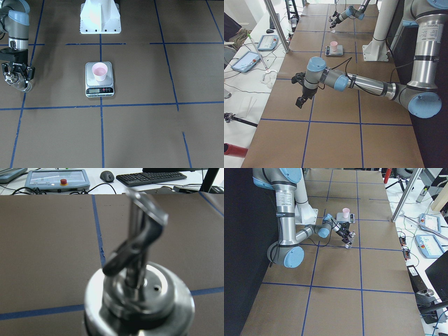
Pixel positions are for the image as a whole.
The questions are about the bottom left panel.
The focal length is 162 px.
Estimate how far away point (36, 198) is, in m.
0.50
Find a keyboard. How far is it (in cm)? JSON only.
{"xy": [153, 178], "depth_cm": 94.3}
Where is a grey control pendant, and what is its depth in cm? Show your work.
Location: (55, 178)
Endpoints: (25, 182), (88, 180)
Size in the image = sqrt((88 - 25)**2 + (182 - 180)**2) = 63 px
Actual size ~ 29.7 cm
Depth = focal length * actual size / size in the image = 162 * 29.7 / 63 = 76.4 cm
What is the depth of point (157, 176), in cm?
96.6
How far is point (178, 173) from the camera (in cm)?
103.5
